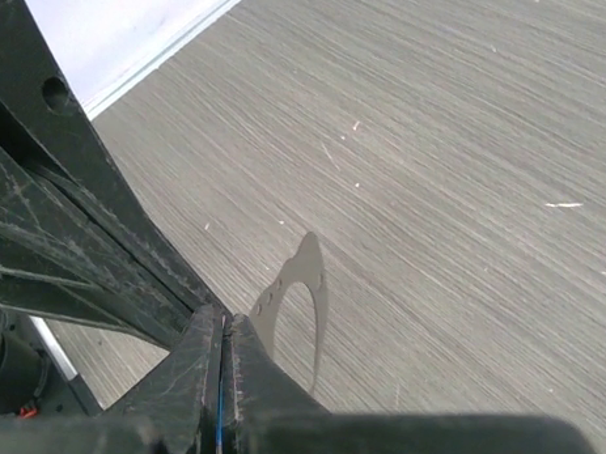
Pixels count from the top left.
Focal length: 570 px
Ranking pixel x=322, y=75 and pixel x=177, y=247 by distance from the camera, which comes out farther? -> pixel x=322, y=75
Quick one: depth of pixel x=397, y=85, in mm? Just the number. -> 559
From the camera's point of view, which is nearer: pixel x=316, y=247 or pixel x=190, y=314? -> pixel x=190, y=314
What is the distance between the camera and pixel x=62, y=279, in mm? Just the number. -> 148
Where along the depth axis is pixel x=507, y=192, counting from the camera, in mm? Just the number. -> 477
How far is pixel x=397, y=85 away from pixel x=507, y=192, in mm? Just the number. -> 154
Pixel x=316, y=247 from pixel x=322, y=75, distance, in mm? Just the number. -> 200
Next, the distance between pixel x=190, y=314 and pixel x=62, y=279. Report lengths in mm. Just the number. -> 37
